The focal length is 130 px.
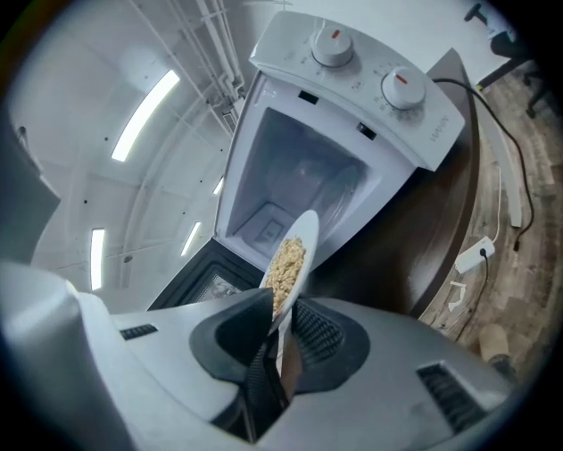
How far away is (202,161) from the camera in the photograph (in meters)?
2.943

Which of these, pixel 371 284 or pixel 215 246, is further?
pixel 215 246

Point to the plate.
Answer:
[308, 230]

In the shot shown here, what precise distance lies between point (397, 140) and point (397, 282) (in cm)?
14.8

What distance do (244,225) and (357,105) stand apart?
13.54 inches

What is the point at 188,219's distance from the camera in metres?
3.719

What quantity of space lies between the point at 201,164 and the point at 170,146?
107.7cm

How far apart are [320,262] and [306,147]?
0.319 meters

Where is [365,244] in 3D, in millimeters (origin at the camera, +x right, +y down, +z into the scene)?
(125, 28, 181)

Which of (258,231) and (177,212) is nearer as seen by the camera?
(258,231)

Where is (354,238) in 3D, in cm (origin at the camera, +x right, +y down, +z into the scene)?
(12.5, 2.3, 21.4)

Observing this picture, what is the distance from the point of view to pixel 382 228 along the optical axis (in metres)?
0.163

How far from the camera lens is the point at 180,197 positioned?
2983 millimetres

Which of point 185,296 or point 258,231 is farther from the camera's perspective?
point 258,231

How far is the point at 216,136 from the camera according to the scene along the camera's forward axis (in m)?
2.752

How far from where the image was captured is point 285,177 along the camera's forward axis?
43.7 centimetres

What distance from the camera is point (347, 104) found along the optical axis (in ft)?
0.340

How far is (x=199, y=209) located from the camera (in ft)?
12.866
